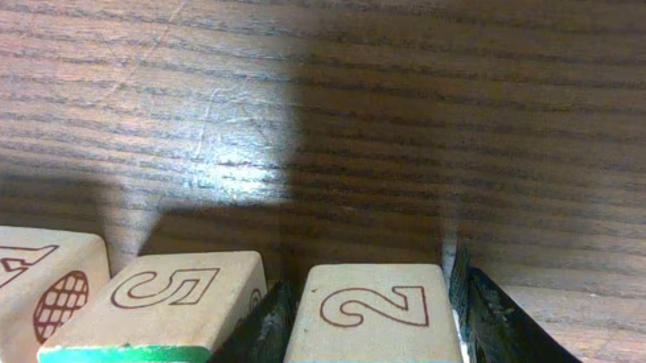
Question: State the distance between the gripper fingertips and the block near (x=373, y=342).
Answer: 0.9 inches in a straight line.

